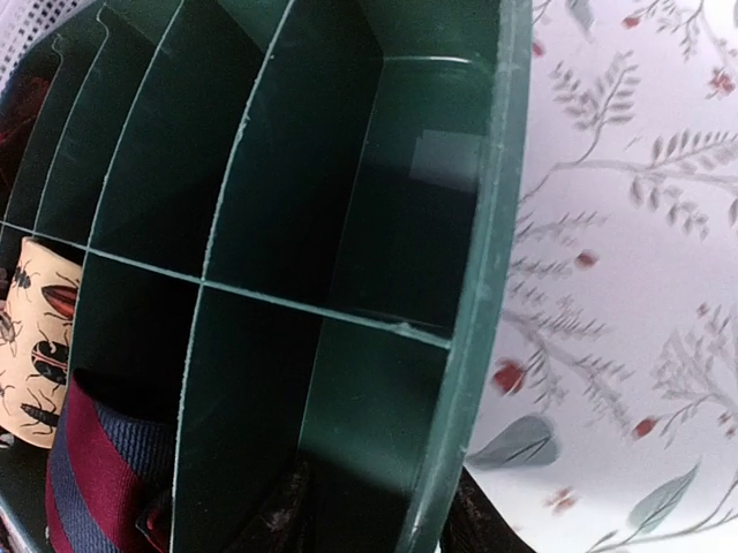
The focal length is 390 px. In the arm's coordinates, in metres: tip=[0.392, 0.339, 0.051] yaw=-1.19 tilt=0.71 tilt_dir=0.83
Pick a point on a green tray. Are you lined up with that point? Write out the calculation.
Green tray: pixel (291, 204)
Spot straight below the gripper: (404, 450)
Offset right in the image ≈ -0.021 m
Offset up in the image ≈ 0.074 m
Image right, in the arm's axes = (cos(yaw), sin(yaw)) = (cos(-1.19), sin(-1.19)) = (0.372, -0.928)
Image up, in the arm's axes = (-sin(yaw), cos(yaw)) = (0.928, 0.372)
Move = offset right * image right + offset up * image up = -0.021 * (0.372, -0.928) + 0.074 * (0.928, 0.372) = (0.061, 0.047) m
Goal = tip + move = (0.392, 0.339) + (0.061, 0.047) = (0.453, 0.386) m
Length of the move = sqrt(0.061^2 + 0.047^2) = 0.077 m
Lined up (within 0.02 m)? 0.077 >= 0.02, so no
